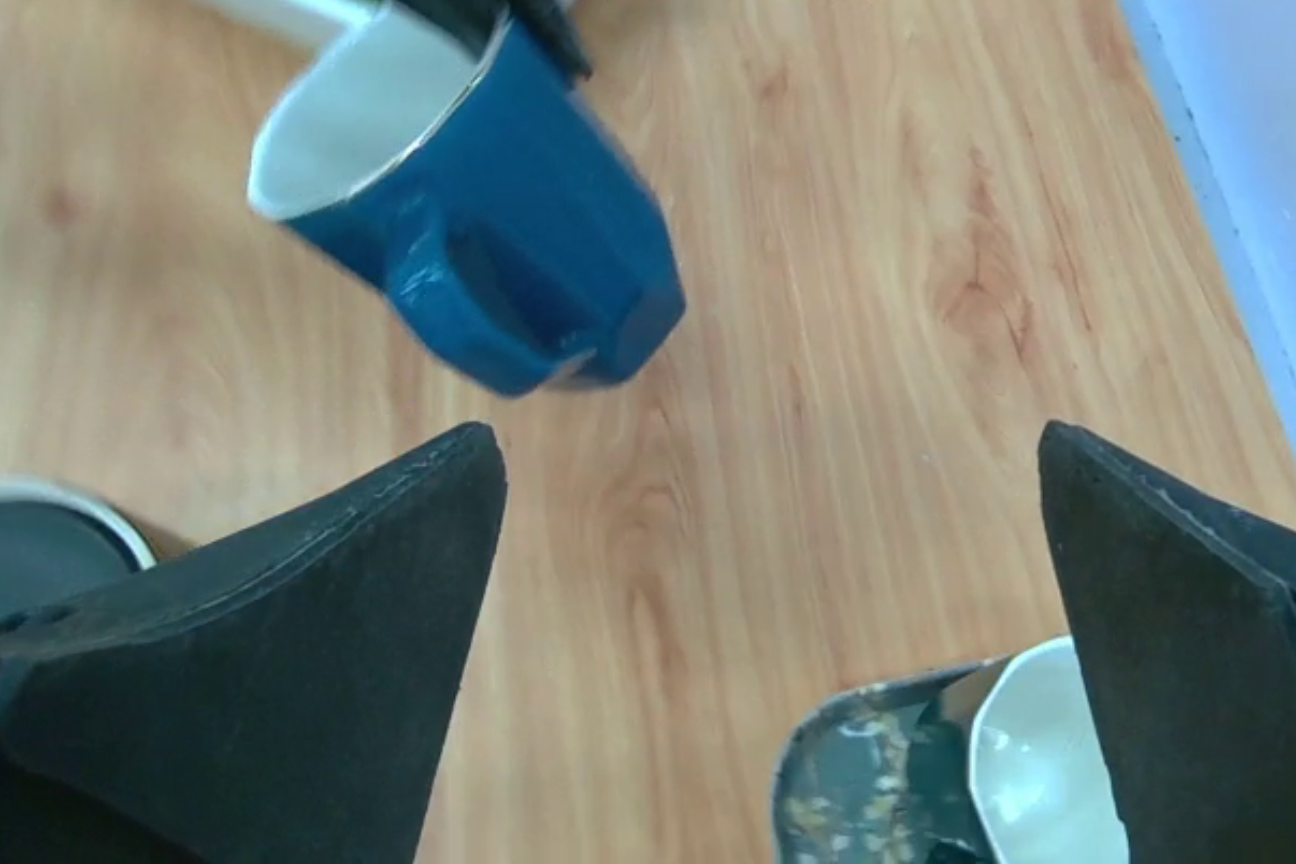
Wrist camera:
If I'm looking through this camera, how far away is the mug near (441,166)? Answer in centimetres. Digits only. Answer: 21.0
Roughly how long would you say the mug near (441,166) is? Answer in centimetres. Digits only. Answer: 12.6
